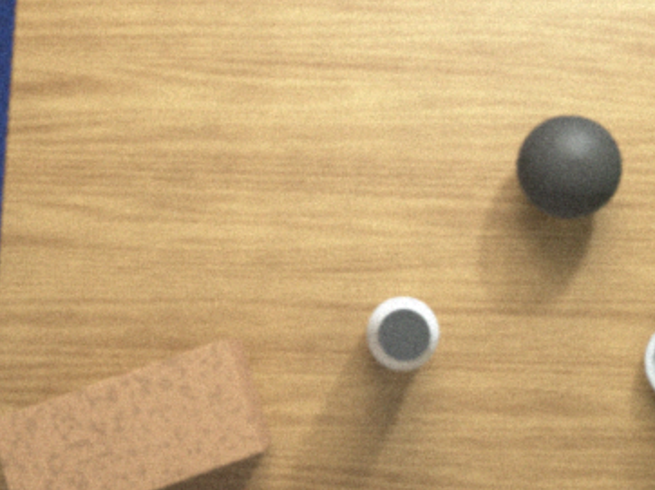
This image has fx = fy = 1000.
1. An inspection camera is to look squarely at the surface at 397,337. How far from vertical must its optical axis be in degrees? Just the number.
0
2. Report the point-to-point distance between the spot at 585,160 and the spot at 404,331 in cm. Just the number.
15.2
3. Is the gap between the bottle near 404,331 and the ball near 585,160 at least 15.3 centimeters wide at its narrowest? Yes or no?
no
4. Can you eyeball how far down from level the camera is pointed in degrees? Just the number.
85
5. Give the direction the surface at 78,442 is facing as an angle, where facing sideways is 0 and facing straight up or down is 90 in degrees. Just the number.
90
